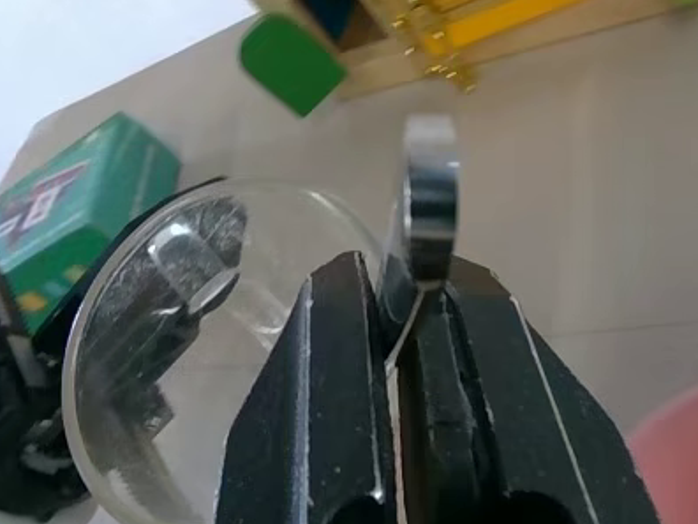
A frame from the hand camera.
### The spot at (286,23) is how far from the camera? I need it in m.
0.427 metres.

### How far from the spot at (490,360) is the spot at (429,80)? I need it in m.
0.408 metres.

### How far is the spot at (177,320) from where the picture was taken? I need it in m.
0.173 metres.

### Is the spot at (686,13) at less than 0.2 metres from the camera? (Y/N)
N.

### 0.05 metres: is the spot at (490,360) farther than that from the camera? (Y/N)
Y.

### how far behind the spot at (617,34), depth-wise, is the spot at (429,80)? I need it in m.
0.071 metres.

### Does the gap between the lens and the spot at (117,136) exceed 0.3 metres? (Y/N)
Y.

